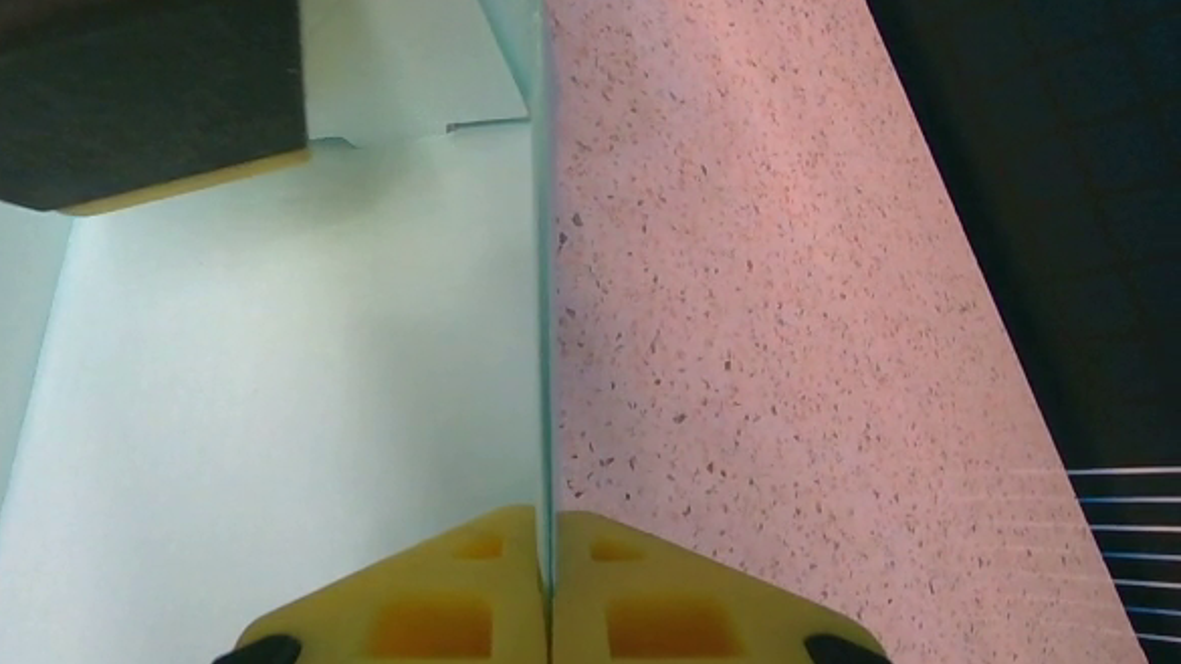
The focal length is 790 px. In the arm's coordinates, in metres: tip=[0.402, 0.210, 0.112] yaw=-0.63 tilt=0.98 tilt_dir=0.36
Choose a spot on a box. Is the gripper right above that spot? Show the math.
Box: pixel (295, 410)
Going straight down, the gripper lands at: (275, 533)
Error right in the picture ≈ 0.002 m
Error up in the picture ≈ 0.025 m
Picture right, in the arm's axes = (cos(yaw), sin(yaw)) = (cos(-0.63), sin(-0.63)) = (0.808, -0.589)
Picture up, in the arm's axes = (-sin(yaw), cos(yaw)) = (0.589, 0.808)
Move = error right * picture right + error up * picture up = 0.002 * (0.808, -0.589) + 0.025 * (0.589, 0.808) = (0.016, 0.019) m
Target = tip + move = (0.402, 0.210) + (0.016, 0.019) = (0.418, 0.229) m
Distance to move = sqrt(0.016^2 + 0.019^2) = 0.025 m
Lined up (within 0.02 m)? 0.025 >= 0.02, so no
